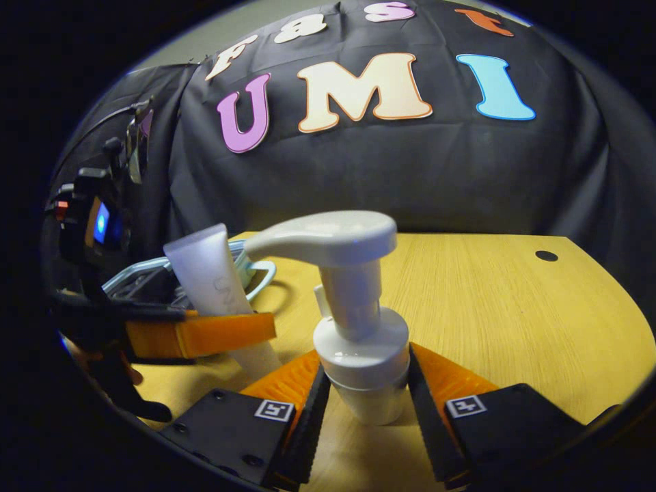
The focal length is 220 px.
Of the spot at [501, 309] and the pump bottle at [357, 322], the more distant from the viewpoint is the spot at [501, 309].
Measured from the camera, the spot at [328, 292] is 3.3 in away.
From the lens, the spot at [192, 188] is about 36.3 in away.
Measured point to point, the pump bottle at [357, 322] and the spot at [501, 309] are 10.8 in apart.
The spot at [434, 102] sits 16.0 in from the camera.
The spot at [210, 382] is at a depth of 7.9 in.
